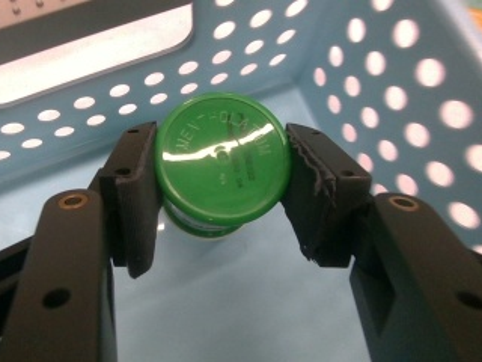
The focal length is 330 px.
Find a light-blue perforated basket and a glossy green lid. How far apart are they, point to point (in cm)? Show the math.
Light-blue perforated basket: pixel (369, 91), depth ≈ 12.6 cm
Glossy green lid: pixel (222, 165), depth ≈ 9.0 cm
Gap in the image plane ≈ 6.7 cm
Depth gap = 12.6 - 9.0 = 3.6 cm
Straight-line distance = √(gap in the image plane² + depth gap²) = √(6.7² + 3.6²) = 7.6 cm
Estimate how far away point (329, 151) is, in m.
0.09
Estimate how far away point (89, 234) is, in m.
0.07
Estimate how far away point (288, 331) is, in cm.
14.4
